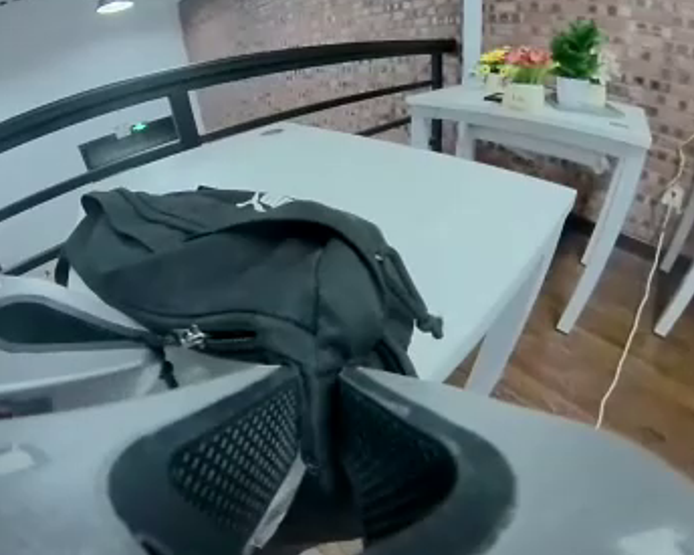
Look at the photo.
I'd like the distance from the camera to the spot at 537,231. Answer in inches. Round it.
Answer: 12 in
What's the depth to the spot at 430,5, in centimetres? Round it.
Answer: 133 cm
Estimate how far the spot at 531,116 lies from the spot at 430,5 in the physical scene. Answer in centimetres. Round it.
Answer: 129 cm
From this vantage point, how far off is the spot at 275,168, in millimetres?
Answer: 519 mm
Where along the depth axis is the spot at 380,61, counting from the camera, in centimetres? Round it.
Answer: 182 cm
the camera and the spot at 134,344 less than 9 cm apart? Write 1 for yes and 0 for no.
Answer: 0
